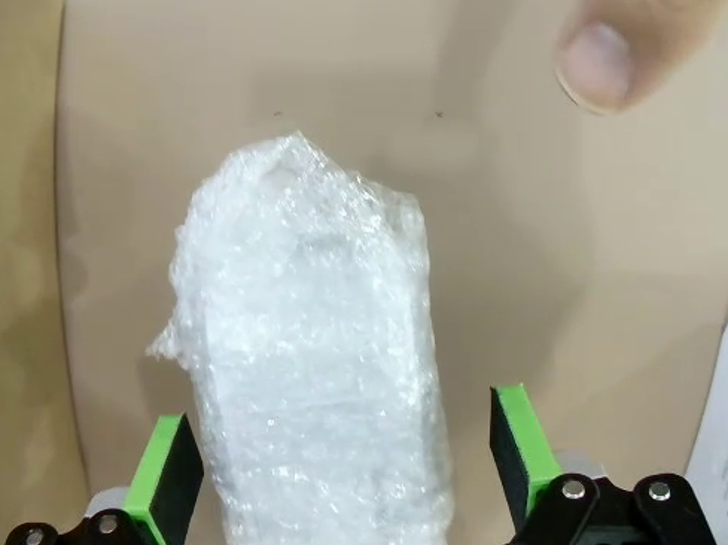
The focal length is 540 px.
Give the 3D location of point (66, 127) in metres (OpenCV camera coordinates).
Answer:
(-0.112, -0.055, 0.178)

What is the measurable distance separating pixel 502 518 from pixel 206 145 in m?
0.19

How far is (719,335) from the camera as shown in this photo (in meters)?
0.20

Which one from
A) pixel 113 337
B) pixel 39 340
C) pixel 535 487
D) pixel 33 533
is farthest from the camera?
pixel 113 337

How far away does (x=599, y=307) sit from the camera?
19.9 cm

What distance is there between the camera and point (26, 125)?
15.1cm

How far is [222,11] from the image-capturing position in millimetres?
175

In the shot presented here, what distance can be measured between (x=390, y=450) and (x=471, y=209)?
0.325 ft

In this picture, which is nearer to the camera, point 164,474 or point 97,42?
point 164,474

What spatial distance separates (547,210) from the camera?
0.630 ft

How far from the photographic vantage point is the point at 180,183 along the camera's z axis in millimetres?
184

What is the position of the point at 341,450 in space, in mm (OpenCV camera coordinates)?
(-5, 41, 119)

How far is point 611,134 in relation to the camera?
0.19 meters

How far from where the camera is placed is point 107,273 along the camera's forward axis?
18.8 cm

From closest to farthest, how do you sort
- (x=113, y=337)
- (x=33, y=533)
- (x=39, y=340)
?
(x=33, y=533)
(x=39, y=340)
(x=113, y=337)

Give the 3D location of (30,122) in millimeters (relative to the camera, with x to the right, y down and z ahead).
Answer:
(-113, -50, 154)

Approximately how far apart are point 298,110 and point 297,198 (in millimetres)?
88

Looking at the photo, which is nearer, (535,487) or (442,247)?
(535,487)

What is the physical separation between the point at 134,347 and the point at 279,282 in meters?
0.11

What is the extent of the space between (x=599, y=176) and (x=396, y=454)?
5.21 inches

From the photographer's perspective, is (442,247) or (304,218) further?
(442,247)

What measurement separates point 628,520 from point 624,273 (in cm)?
12.7

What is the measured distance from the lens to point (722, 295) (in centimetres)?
20.1
